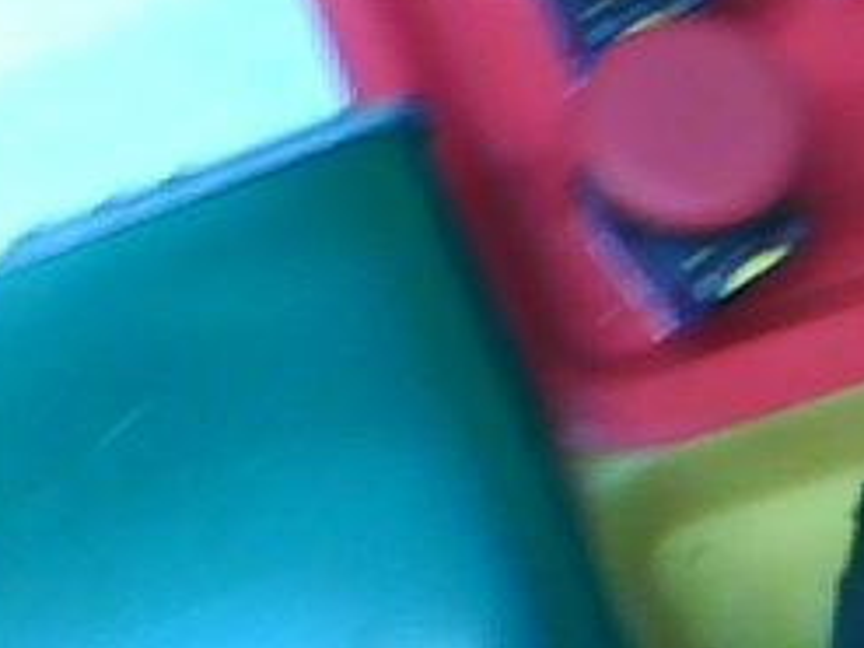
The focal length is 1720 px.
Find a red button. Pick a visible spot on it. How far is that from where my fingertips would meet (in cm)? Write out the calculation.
Where the fingertips would meet: at (317, 632), depth: about 11.7 cm
Red button: at (690, 120), depth: about 28.6 cm
Ahead = object depth - fingertip depth = 28.6 - 11.7 = 16.9 cm
Right of the fingertips: about 6.6 cm
Down from the fingertips: about -3.8 cm
Total distance = sqrt(ahead^2 + right^2 + down^2) = sqrt(16.9^2 + 6.6^2 + (-3.8)^2) = 18.5 cm
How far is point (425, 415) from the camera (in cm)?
28.8
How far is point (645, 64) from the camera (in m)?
0.29
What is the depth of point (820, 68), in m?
0.36
